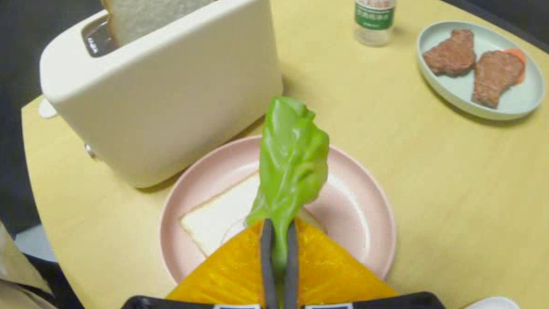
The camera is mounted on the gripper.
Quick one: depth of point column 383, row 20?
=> It's roughly 35.4 centimeters from the lens.
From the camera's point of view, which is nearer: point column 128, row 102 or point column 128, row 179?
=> Going with point column 128, row 102.
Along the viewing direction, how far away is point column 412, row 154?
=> That's 31.0 centimeters.
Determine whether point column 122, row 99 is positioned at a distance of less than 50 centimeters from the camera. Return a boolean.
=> true
